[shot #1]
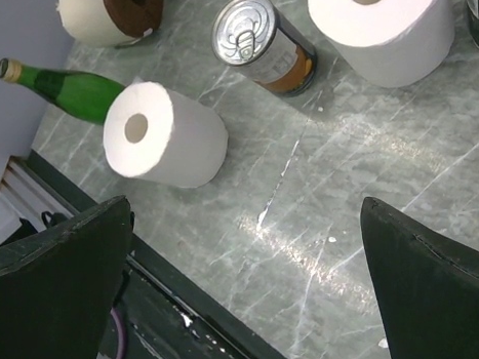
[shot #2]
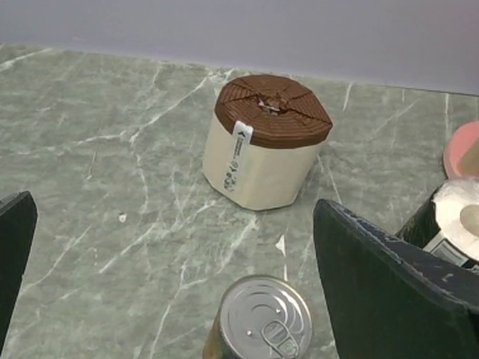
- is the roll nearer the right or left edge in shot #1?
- right
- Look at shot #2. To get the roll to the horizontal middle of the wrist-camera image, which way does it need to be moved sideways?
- left
